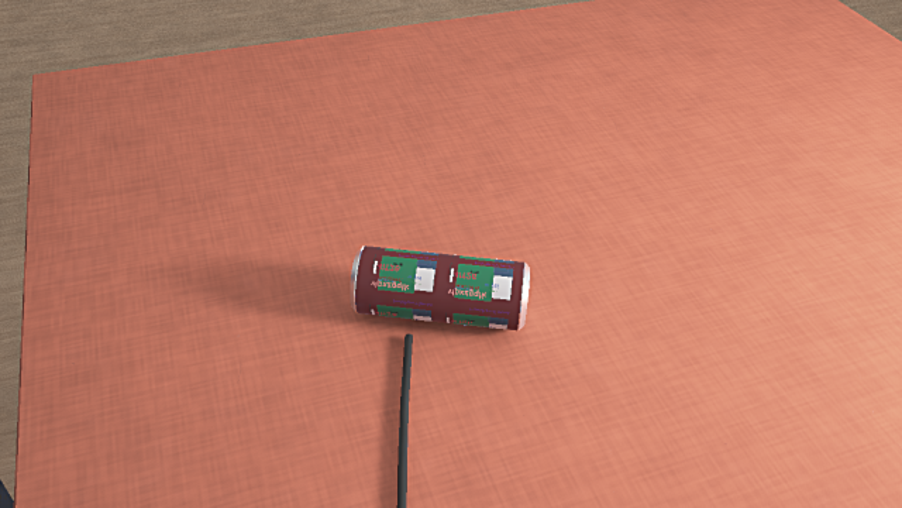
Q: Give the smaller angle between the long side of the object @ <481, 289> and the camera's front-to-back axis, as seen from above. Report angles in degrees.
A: 85
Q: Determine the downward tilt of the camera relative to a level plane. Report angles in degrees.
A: 42
